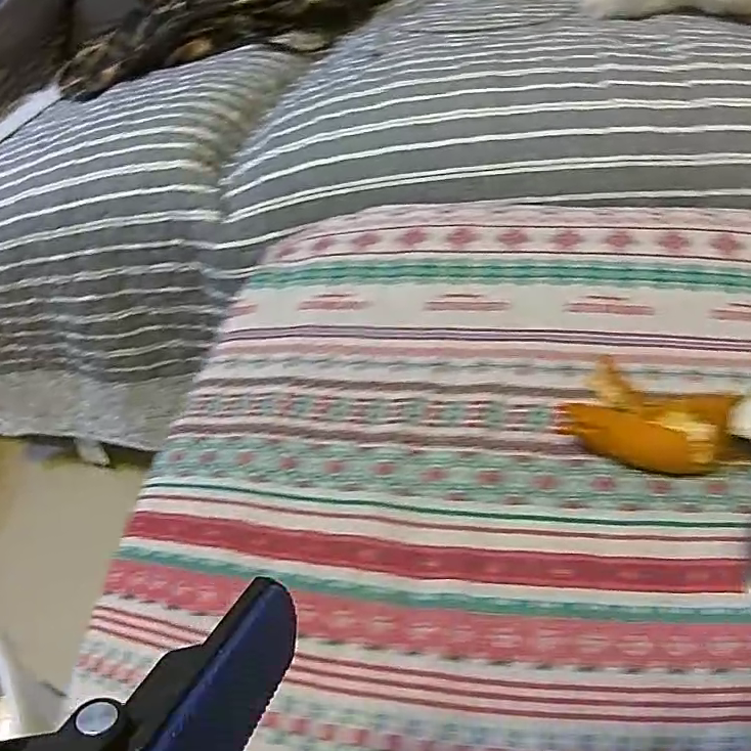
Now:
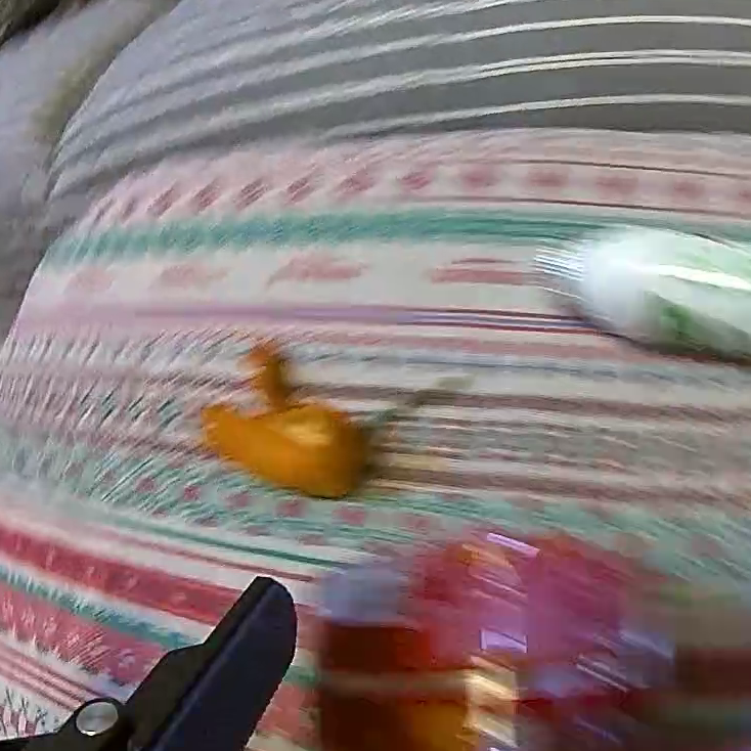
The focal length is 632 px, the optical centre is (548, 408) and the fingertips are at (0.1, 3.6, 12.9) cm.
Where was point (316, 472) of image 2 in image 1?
[695, 455]
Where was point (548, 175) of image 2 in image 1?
out of view
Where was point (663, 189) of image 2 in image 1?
out of view
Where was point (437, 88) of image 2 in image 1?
[668, 169]
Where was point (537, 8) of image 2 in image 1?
[738, 113]
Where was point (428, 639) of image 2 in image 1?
out of view
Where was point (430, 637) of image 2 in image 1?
out of view
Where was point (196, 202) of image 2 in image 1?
[451, 242]
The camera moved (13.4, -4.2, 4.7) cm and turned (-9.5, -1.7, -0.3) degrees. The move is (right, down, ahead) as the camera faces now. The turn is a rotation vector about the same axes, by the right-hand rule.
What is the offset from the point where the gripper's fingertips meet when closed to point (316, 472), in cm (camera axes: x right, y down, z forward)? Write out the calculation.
Same point in image 1: (695, 455)
Lens distortion: small
Corrected for the turn = (695, 455) rotated by (9.5, 1.7, 0.3) degrees = (715, 351)
Shift in x = 715 − 316 = 399 px
Pixels from centre = 715 − 548 = 167 px
Depth = (focal length × move right − pixels from centre × move ahead) ÷ shift = (632 × 13.4 − 167 × 4.7) ÷ 399 = (8468.8 − 784.9) ÷ 399 = 7683.9 ÷ 399 = 19.3 cm
Right of the camera ≈ -7.4 cm
Down from the camera ≈ 2.0 cm
Offset = (right, down, depth) − fingertips = (-7.4, 2.0, 19.3) − (0.1, 3.6, 12.9) = (-7.5, -1.6, 6.4) cm
Would closing now pinch that exact spot? no
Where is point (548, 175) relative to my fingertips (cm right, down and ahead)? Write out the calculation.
Same point in image 1: out of view, so can't triangulate
Depth ≈ 25.2 cm
Right of the camera ≈ 0.0 cm
Down from the camera ≈ -9.8 cm
Offset = (right, down, depth) − fingertips = (0.0, -9.8, 25.2) − (0.1, 3.6, 12.9) = (-0.1, -13.4, 12.3) cm
Would closing now pinch that exact spot? no
